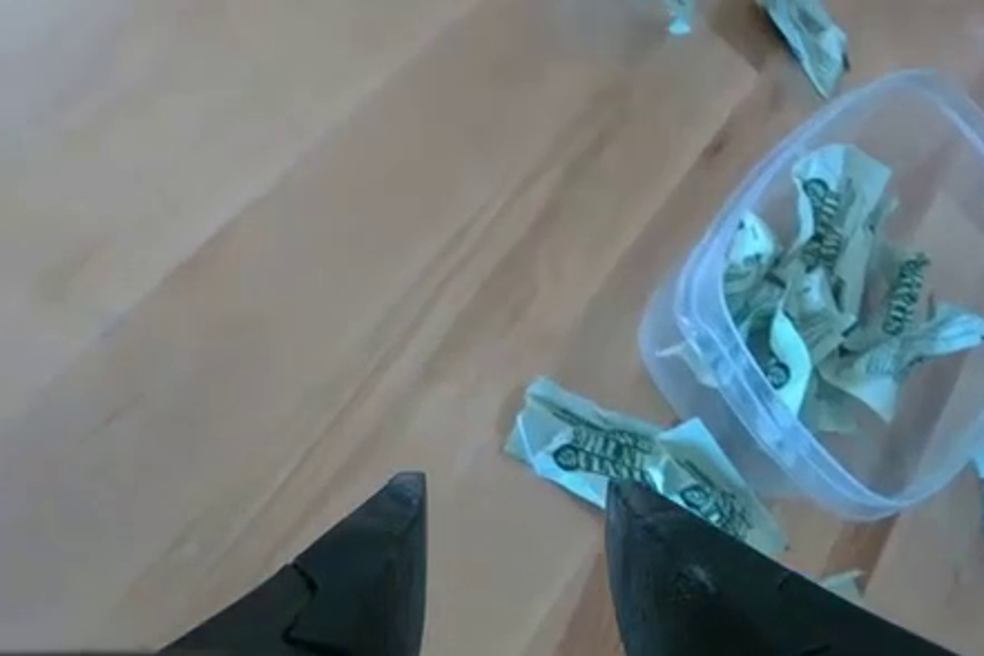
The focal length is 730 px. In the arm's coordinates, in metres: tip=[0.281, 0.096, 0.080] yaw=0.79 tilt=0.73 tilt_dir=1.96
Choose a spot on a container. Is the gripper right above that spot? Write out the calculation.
Container: pixel (973, 217)
Where the gripper would land: (393, 561)
Offset right in the image ≈ 0.240 m
Offset up in the image ≈ 0.145 m
Image right, in the arm's axes = (cos(yaw), sin(yaw)) = (cos(0.79), sin(0.79)) = (0.704, 0.710)
Image up, in the arm's axes = (-sin(yaw), cos(yaw)) = (-0.710, 0.704)
Move = offset right × image right + offset up × image up = 0.240 × (0.704, 0.710) + 0.145 × (-0.710, 0.704) = (0.066, 0.272) m
New position = tip + move = (0.281, 0.096) + (0.066, 0.272) = (0.347, 0.368) m
Length of the move = √(0.066² + 0.272²) = 0.280 m
Lined up (within 0.02 m)? 0.280 ≥ 0.02, so no
